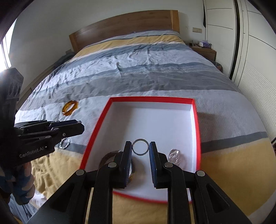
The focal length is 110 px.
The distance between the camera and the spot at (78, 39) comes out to 1261 mm.
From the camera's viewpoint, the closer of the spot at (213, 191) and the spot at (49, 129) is the spot at (213, 191).
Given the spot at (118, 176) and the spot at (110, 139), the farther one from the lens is the spot at (110, 139).
